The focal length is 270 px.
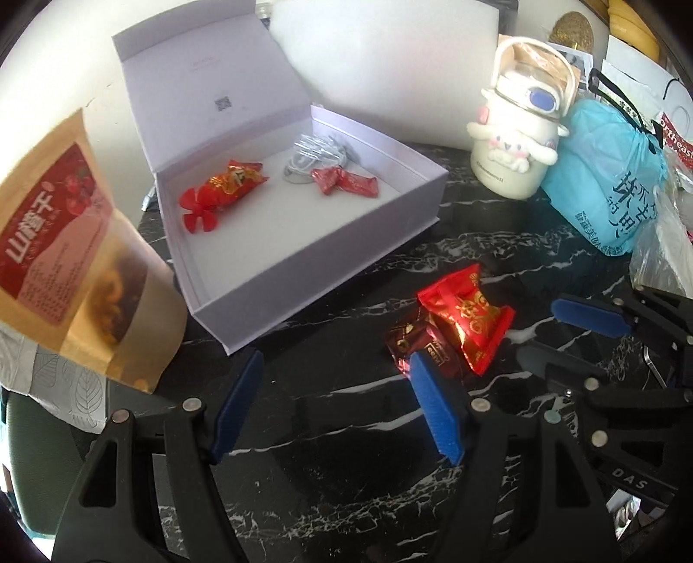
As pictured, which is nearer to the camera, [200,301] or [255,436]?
[255,436]

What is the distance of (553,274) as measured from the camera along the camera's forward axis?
20.3 cm

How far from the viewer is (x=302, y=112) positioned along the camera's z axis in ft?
0.992

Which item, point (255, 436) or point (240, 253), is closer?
point (255, 436)

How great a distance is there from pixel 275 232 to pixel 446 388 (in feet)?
0.667

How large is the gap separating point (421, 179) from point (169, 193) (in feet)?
0.932

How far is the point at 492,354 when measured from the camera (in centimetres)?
15.8

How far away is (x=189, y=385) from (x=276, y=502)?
0.105 m

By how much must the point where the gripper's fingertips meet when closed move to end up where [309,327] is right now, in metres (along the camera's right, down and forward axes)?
(-0.020, 0.001, 0.059)

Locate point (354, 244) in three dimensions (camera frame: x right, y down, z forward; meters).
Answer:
(0.012, -0.024, 0.185)

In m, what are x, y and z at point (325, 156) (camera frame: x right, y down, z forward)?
(-0.014, -0.138, 0.280)

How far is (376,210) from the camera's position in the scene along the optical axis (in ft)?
0.570

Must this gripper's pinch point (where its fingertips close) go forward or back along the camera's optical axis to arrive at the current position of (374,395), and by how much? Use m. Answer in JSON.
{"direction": "forward", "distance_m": 0.030}

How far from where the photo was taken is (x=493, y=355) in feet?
0.518

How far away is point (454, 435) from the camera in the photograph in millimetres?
64

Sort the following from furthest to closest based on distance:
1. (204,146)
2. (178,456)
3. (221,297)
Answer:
(204,146)
(221,297)
(178,456)

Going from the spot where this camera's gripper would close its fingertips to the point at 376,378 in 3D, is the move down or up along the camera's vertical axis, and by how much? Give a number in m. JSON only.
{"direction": "down", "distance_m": 0.032}

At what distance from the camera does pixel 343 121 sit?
0.900 ft

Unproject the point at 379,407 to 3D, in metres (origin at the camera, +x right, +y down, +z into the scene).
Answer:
(0.027, 0.083, 0.155)

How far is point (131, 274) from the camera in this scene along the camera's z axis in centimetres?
14.1

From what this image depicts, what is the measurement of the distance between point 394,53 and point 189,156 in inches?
11.20

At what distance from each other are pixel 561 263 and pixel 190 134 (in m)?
0.444

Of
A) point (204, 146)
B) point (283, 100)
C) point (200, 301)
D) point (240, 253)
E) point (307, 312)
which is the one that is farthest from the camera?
point (283, 100)

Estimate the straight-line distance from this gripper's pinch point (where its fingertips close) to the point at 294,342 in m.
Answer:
0.062

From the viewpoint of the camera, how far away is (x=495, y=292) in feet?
0.649

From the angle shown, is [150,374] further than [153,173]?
No

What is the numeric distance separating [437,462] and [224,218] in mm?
286
